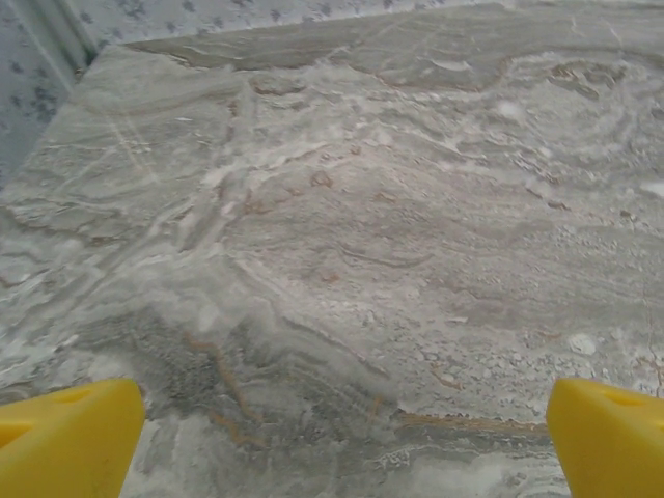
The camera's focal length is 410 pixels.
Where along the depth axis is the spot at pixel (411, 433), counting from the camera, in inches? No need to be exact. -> About 7 in.
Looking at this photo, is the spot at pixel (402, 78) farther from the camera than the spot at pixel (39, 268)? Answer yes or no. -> Yes.
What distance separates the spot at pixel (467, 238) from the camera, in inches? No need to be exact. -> About 9 in.
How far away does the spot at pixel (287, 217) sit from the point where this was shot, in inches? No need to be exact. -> About 10 in.
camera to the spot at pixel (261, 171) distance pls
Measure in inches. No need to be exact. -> About 11 in.
